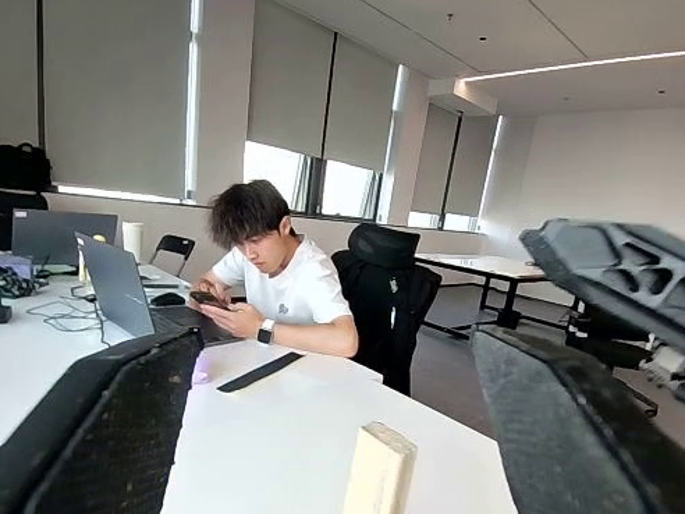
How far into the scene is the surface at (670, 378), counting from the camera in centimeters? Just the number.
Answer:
15.1
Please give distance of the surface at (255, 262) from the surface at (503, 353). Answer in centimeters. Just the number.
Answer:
107.2
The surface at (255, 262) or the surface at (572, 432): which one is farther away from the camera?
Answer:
surface at (255, 262)
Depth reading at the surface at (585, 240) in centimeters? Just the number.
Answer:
14.0
